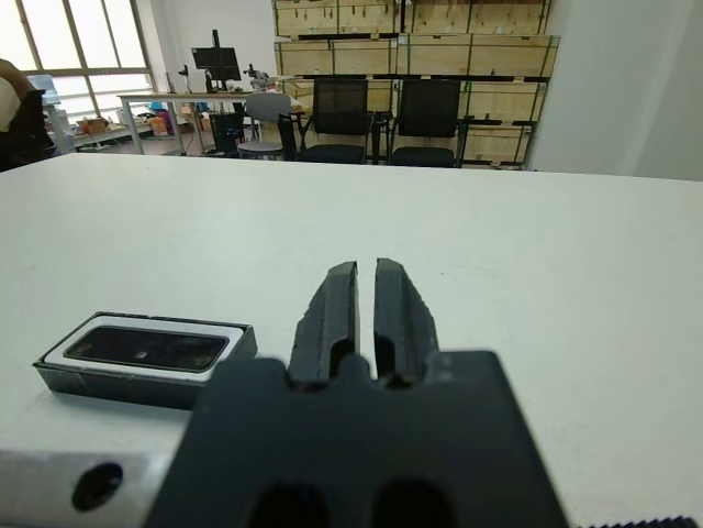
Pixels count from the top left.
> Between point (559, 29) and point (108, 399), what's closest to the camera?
point (108, 399)
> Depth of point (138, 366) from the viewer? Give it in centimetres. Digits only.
17
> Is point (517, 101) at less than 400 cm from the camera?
yes
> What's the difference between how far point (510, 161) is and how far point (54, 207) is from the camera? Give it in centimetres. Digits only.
219
